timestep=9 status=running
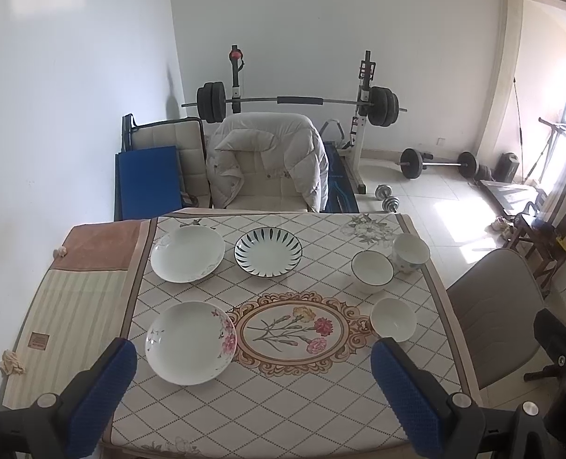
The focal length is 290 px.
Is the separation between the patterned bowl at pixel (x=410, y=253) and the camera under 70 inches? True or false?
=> true
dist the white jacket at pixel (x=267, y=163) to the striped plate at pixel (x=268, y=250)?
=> 26.5 inches
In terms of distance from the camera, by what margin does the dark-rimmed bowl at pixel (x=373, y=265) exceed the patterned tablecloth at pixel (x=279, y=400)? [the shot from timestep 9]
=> 8.8 inches
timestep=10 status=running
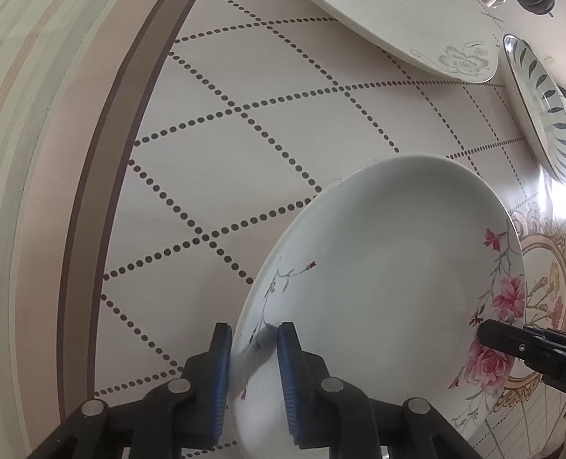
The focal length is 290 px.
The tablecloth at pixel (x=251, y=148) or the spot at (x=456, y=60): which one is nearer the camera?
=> the tablecloth at pixel (x=251, y=148)
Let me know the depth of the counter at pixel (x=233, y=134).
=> 6.0 inches
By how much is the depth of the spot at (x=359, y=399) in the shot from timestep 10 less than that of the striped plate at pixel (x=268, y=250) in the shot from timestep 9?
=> 28.3 inches
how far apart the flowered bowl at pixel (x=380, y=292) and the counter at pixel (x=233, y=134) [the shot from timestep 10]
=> 4.9 inches
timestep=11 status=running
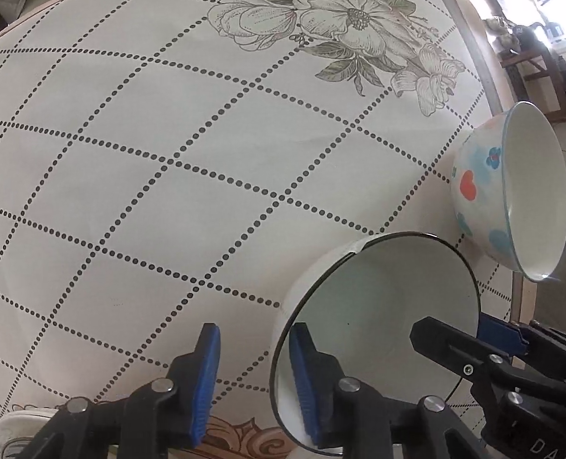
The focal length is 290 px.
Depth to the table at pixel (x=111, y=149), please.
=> 5.2 inches
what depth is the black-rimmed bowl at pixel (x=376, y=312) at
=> 6.5 inches
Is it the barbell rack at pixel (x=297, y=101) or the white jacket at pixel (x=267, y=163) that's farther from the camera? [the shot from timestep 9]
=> the barbell rack
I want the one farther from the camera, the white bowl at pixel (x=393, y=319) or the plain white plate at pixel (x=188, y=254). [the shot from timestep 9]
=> the plain white plate
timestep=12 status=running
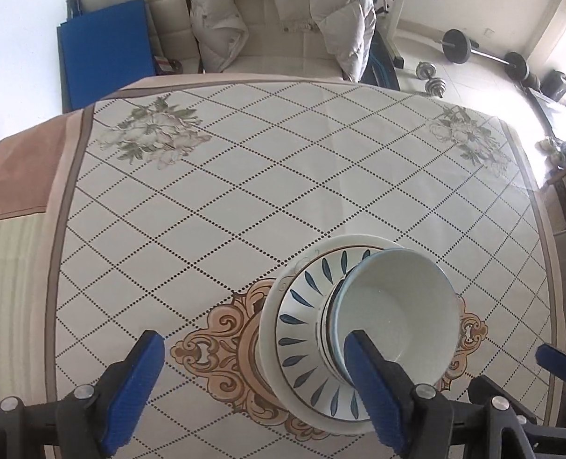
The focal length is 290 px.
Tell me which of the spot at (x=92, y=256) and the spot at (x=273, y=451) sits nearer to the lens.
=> the spot at (x=273, y=451)
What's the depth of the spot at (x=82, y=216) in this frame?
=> 13.3 inches
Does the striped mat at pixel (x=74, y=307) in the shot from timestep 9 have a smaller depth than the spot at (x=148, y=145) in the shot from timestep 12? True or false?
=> false
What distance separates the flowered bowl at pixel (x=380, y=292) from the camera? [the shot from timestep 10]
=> 6.4 inches
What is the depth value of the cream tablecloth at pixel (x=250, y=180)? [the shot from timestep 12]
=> 14.2 inches
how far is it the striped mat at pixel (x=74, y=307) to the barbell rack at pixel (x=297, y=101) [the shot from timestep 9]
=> 75.8 inches
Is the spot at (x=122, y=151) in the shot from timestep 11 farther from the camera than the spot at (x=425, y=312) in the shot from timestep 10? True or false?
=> false
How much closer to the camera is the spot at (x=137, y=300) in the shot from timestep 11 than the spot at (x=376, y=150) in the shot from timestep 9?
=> 99.5 inches
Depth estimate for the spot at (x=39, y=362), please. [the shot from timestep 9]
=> 18.5 inches
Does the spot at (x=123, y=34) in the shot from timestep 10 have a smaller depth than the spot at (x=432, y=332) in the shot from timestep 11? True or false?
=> false
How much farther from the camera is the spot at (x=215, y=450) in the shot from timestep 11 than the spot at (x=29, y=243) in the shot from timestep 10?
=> 1.4 inches
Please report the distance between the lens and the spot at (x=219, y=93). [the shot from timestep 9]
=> 71.8 inches
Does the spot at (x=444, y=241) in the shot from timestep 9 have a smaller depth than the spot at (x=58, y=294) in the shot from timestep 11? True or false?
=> false
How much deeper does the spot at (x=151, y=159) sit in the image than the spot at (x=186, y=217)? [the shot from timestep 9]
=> 13.7 inches
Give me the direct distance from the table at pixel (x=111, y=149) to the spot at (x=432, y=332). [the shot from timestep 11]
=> 7.4 inches
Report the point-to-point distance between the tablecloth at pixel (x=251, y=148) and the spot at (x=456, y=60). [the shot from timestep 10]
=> 8.9 inches
